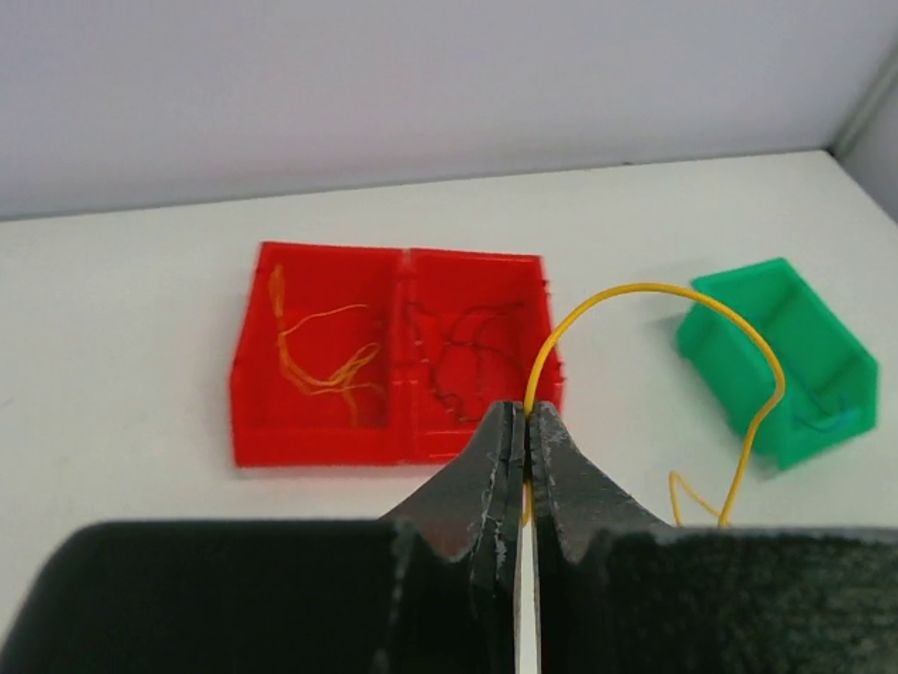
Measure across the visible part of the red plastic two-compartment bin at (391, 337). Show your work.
Actual size ≈ 18.0 cm
Opposite edges: (385, 463), (394, 248)
Size in pixels = √((394 - 385)² + (463 - 248)²) = 215 px
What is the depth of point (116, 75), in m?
0.527
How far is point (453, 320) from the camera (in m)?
0.573
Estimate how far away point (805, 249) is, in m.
0.760
